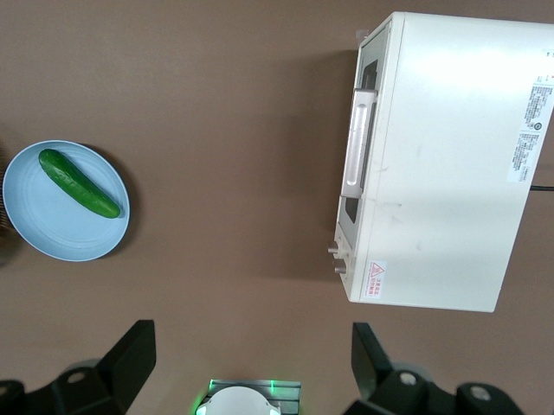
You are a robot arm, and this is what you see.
Estimate the camera's range to the spot at pixel x=5, y=201.
1: 34.8cm 2: 58.9cm 3: 20.6cm 4: 12.2cm
2
What's the spatial distance between the spot at pixel x=212, y=159 and the door at x=363, y=73?
1: 20.3cm 2: 14.1cm 3: 9.8cm 4: 29.3cm
4
How far away does the spot at pixel x=471, y=214 sit from the point where this was shot?
1: 69.2cm 2: 41.6cm
2
Can you tell if the spot at pixel x=88, y=354 is closer to the camera than the door at x=363, y=73?
1: Yes 2: No
2
What depth does the camera see the spot at pixel x=447, y=316 at?
1: 69.5cm 2: 14.5cm 3: 41.2cm 4: 24.5cm
1
Depth estimate for the spot at pixel x=212, y=159, please.
1: 132.3cm 2: 60.4cm 3: 27.6cm 4: 289.7cm
2
Estimate the distance that separates the spot at pixel x=5, y=201 and the spot at pixel x=88, y=354.
1: 35.9cm 2: 11.2cm 3: 20.0cm 4: 64.4cm
1
Say whether the spot at pixel x=371, y=99 sits closer to the lens than the spot at pixel x=538, y=361 does.
1: No 2: Yes
2
